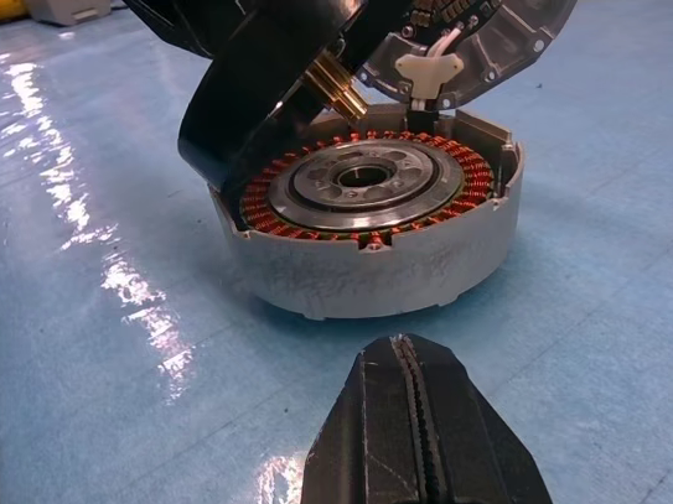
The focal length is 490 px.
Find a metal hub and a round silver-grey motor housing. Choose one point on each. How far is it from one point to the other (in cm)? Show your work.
Metal hub: at (366, 185), depth ≈ 16.3 cm
Round silver-grey motor housing: at (316, 279), depth ≈ 14.2 cm
Offset in the image plane ≈ 3.6 cm
Depth offset = 16.3 − 14.2 = 2.1 cm
Straight-line distance = √(offset in the image plane² + depth offset²) = √(3.6² + 2.1²) = 4.2 cm
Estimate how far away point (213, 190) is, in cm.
16.0
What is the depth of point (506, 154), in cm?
15.7
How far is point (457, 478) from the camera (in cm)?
6.1
